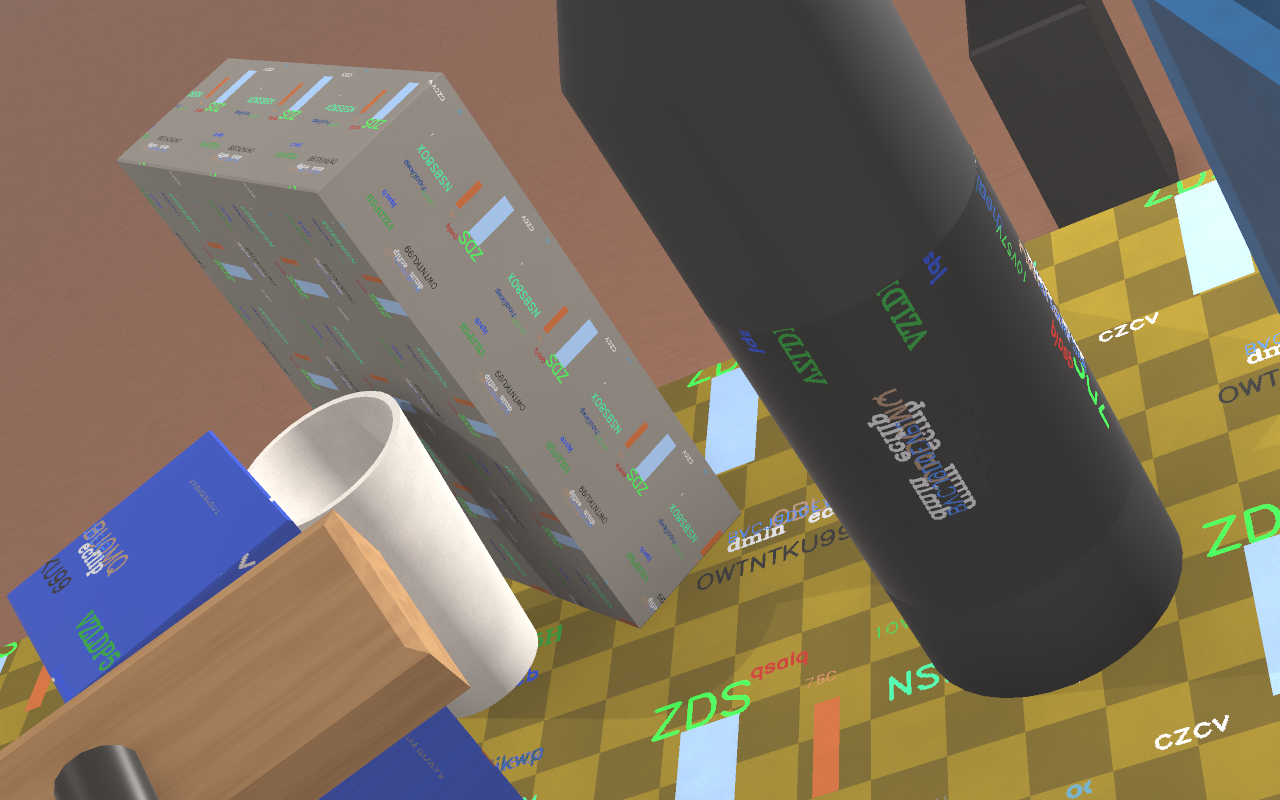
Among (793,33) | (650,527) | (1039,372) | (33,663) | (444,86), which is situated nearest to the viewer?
(793,33)

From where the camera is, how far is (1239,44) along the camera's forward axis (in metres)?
0.571

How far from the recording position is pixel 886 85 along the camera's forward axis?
1.913 ft

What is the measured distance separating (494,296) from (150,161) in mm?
145

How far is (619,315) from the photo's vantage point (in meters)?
2.724

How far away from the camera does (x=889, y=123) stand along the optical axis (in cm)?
58.5

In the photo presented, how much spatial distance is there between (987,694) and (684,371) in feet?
6.120

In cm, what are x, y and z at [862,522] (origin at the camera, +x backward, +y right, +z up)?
(-66.0, 6.5, -3.6)

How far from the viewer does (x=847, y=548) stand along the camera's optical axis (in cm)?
78.4

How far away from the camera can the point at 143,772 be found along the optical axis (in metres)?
0.294

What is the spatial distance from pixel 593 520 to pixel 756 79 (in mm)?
261

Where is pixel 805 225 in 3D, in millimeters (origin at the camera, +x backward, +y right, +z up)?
(-586, 43, 45)

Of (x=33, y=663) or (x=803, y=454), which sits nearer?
(x=803, y=454)

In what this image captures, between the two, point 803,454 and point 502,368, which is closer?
point 803,454

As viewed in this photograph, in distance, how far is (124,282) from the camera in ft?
11.860

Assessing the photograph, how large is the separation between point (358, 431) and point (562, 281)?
0.343 feet

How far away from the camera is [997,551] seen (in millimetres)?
649
